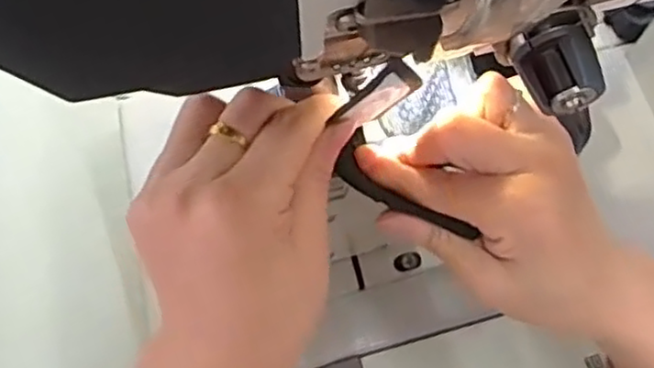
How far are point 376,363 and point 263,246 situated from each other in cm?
23.9

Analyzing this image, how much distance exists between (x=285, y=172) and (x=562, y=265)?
112mm

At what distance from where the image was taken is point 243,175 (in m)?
0.237

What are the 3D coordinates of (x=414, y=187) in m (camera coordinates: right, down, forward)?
(0.038, 0.001, 0.283)

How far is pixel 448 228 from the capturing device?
10.93 inches

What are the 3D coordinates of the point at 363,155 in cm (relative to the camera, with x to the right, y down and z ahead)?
(1.8, -1.4, 30.3)

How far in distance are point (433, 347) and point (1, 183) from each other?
1.082 feet

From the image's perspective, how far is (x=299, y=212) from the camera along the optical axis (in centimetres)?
25.3

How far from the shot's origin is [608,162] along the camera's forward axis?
499 millimetres

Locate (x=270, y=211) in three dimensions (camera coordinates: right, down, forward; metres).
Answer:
(-0.019, 0.008, 0.237)

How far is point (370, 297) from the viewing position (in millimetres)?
458

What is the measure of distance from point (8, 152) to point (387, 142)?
1.100 ft

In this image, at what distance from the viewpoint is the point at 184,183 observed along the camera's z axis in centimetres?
24.4

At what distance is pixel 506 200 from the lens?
10.05 inches

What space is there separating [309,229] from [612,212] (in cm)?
31.8

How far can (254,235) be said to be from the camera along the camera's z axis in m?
0.235

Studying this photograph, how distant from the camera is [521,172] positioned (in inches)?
10.10
